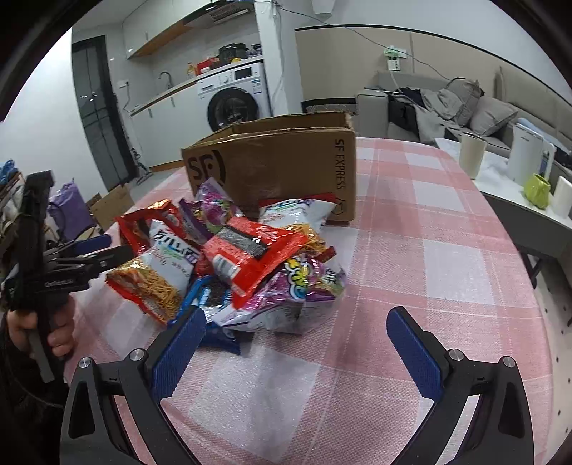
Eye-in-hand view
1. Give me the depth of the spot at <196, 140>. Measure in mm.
Close to 1934 mm.
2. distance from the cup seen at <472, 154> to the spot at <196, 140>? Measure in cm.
231.1 cm
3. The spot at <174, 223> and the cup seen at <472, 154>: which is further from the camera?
the cup seen at <472, 154>
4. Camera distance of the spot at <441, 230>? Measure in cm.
Around 22.4 cm.
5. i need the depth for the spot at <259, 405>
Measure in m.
That's 0.122 m.
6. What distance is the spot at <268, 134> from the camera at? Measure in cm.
That's 19.3 cm.
